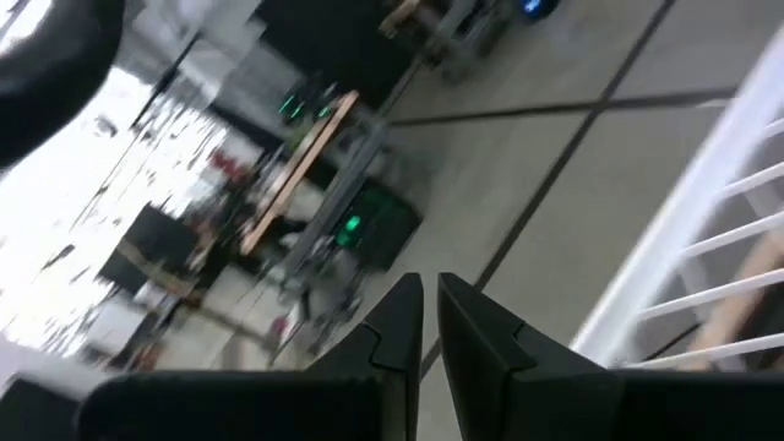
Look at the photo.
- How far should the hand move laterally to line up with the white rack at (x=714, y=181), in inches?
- Right 5.6 inches.
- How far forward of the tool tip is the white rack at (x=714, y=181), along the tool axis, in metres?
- 0.087 metres.
